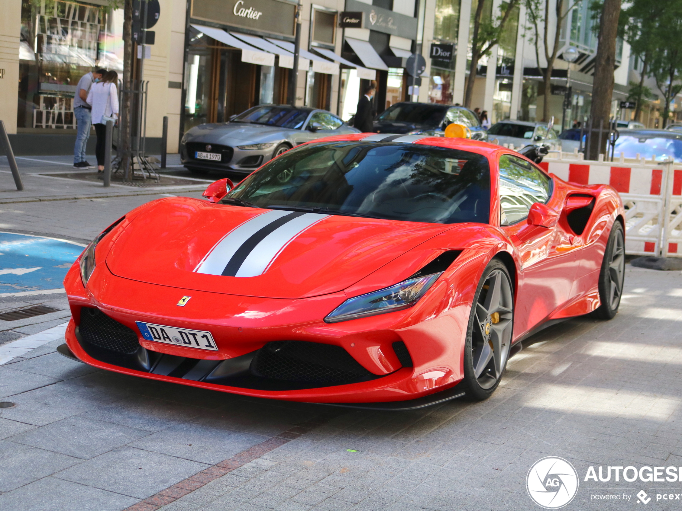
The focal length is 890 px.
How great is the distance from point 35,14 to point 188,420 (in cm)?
1503

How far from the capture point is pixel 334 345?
3.72 metres

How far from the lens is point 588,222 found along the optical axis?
6221 millimetres

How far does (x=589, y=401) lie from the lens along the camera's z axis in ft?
15.1

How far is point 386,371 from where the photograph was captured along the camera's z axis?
3759 millimetres

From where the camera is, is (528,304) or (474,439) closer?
(474,439)

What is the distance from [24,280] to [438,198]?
3296 millimetres

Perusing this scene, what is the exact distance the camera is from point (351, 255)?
4004 millimetres

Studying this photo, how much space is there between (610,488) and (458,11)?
37125 mm

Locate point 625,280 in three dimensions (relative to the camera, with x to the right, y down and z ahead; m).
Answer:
(2.78, 0.24, 8.69)

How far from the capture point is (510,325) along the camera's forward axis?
15.3ft

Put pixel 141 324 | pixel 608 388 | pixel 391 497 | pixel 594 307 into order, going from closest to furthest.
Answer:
pixel 391 497 < pixel 141 324 < pixel 608 388 < pixel 594 307

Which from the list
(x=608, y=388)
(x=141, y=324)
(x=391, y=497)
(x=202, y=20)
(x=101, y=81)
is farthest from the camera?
(x=202, y=20)

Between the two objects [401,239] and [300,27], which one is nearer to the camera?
[401,239]

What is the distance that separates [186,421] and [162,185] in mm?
10559

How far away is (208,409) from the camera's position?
4.01m

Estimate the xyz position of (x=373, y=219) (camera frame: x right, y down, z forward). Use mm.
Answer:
(162, -184, 4505)

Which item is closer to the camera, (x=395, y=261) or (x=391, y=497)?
(x=391, y=497)

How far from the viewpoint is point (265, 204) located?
191 inches

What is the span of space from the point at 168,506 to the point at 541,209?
294cm

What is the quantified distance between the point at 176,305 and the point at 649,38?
48.3 metres

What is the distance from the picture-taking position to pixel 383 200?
188 inches

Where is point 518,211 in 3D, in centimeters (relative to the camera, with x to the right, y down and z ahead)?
(103, -26, 519)
